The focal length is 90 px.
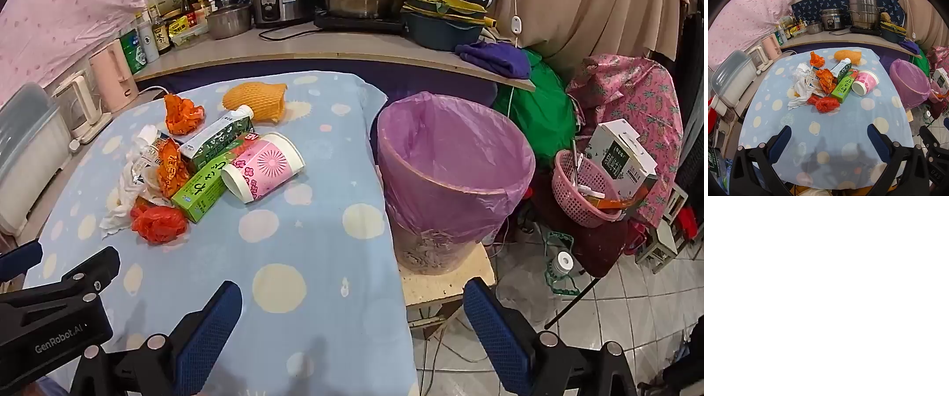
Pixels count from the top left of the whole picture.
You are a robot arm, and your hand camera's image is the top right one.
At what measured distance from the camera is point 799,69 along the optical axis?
0.388 metres

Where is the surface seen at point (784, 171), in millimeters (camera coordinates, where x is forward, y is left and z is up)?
(176, 126, -206)

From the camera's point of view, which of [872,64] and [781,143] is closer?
[781,143]

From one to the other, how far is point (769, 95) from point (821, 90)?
252 mm

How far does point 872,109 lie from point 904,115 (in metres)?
0.128

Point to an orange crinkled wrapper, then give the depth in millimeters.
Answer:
(826, 79), 287 millimeters

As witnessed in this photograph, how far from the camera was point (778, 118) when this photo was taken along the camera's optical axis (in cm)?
28.4

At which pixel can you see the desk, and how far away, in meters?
(822, 129), 0.246 meters

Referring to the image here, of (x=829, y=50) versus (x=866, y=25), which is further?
(x=866, y=25)

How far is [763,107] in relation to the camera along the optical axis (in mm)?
323

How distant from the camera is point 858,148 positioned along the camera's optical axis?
0.201 meters

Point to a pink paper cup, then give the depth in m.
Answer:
(866, 82), 0.266 m

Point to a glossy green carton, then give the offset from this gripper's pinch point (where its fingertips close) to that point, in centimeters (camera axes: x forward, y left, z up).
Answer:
[844, 86], offset (16.0, -5.1, 7.2)

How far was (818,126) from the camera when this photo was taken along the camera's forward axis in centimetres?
25.4

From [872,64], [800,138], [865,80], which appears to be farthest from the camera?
[872,64]

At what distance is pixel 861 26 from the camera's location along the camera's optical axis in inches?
23.34

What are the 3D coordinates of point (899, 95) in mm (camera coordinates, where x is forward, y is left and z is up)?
(319, -312, 11)

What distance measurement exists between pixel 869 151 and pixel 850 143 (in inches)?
2.18

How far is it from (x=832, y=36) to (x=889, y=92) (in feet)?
2.048

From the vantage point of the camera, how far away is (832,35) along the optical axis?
662mm

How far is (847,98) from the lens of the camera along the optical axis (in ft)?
0.974
